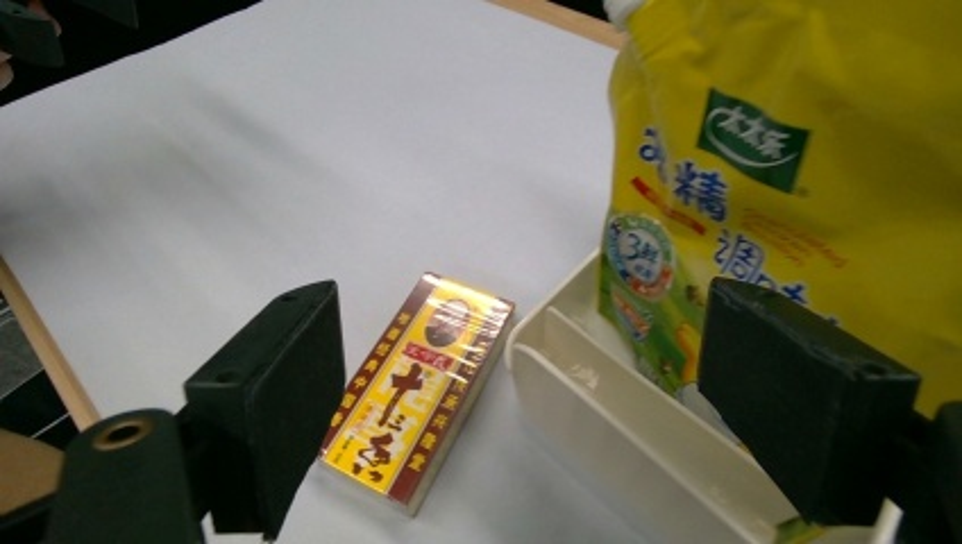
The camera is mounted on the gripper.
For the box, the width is 6.0 centimetres.
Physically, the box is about 11.6 centimetres in length.
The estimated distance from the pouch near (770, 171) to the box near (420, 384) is 18.5 centimetres.
